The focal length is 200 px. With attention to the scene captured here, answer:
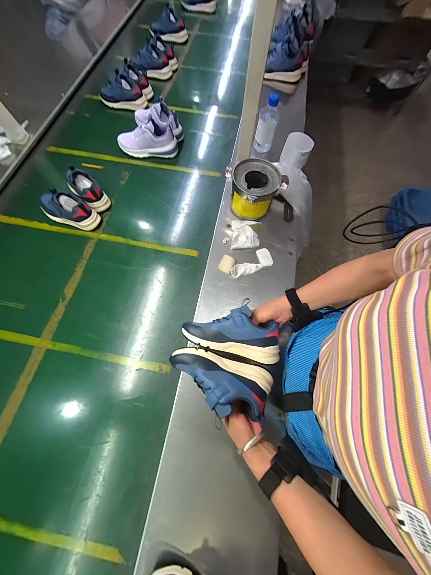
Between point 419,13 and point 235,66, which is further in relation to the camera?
point 419,13

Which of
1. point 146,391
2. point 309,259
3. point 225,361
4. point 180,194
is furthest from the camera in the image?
point 309,259

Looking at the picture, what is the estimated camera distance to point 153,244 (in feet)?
2.08

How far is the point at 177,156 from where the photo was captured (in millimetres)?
781

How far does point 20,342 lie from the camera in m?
0.52

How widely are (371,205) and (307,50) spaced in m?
1.09

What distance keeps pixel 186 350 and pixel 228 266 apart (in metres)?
0.28

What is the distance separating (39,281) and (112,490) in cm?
56.6

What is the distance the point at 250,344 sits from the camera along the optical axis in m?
0.40

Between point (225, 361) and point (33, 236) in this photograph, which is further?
point (33, 236)

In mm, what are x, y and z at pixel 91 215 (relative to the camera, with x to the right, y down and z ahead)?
(-384, -224, 613)

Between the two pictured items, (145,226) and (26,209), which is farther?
(26,209)

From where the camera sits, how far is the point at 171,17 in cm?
96.5

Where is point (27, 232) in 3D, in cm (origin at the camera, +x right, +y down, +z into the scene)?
(-60.1, -17.6, 63.2)

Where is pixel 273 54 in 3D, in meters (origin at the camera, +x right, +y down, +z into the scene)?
(0.253, -1.012, 0.859)

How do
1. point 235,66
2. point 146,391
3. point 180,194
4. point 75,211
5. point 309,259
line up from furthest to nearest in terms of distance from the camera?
point 309,259 > point 235,66 > point 180,194 > point 75,211 > point 146,391

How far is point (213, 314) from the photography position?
538mm

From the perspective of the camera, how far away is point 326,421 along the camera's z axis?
0.742 feet

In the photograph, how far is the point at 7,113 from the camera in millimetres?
668

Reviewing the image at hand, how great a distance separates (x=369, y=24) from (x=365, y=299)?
267.7cm

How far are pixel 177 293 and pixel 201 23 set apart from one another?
5.299 ft

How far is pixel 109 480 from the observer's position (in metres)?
0.43

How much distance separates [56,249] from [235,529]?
832 millimetres
